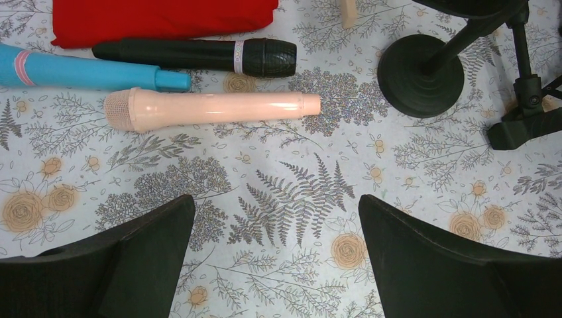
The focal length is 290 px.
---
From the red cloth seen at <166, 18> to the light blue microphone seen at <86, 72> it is 10.7 cm.
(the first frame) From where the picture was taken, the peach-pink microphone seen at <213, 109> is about 31.0 cm away.
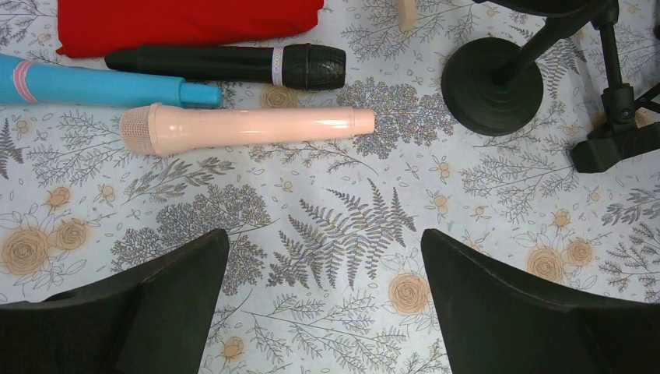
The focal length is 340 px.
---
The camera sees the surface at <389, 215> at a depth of 33.7 cm.
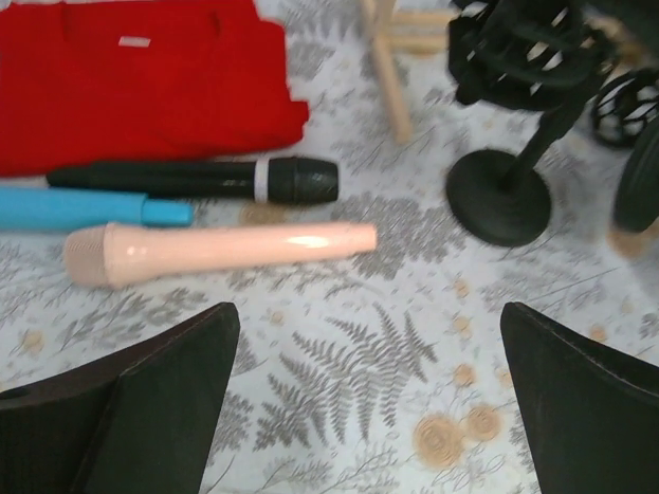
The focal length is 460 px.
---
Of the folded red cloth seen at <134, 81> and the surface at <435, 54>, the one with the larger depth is the surface at <435, 54>.
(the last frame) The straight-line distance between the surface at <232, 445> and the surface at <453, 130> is 36.4 cm.
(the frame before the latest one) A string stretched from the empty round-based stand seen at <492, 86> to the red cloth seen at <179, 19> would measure 32.4 cm.
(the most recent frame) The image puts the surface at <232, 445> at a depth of 33.0 cm.
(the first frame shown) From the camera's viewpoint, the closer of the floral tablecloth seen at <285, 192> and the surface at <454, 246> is the surface at <454, 246>.
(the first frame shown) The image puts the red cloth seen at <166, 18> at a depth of 32.9 cm.
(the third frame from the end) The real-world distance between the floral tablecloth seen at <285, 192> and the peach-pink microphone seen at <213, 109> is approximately 12.4 cm.
